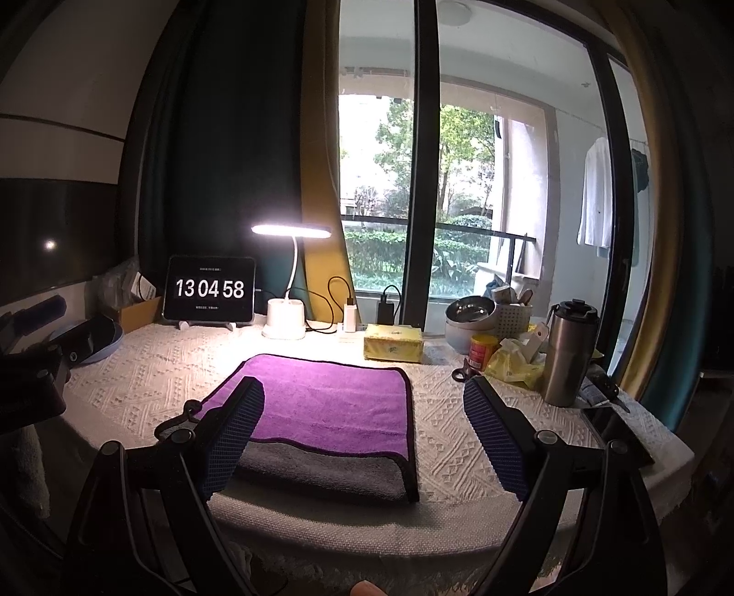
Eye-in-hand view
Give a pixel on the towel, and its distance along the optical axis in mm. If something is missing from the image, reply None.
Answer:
(330, 404), 397 millimeters
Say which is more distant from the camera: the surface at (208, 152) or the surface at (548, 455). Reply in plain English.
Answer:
Looks like the surface at (208, 152).
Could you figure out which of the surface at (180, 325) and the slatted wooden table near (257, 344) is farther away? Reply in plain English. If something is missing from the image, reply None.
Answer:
None
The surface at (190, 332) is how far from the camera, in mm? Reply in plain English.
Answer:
Around 595 millimeters.
